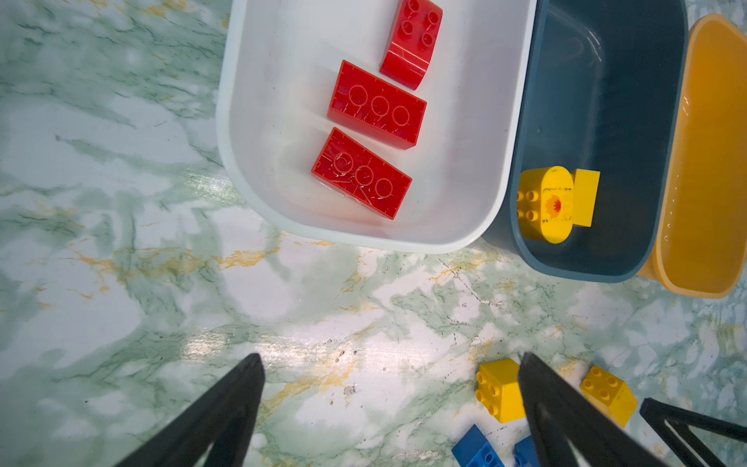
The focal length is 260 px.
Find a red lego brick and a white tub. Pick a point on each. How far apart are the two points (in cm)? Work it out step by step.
Red lego brick: at (369, 106), depth ~ 17.9 cm
White tub: at (289, 43), depth ~ 17.9 cm
Offset in the image plane ~ 6.9 cm
Depth offset = 17.9 - 17.9 = 0.0 cm
Distance = sqrt(offset in the image plane**2 + depth offset**2) = sqrt(6.9**2 + 0.0**2) = 6.9 cm
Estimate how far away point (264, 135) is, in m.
0.17
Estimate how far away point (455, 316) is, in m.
0.24
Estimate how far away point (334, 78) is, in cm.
19.2
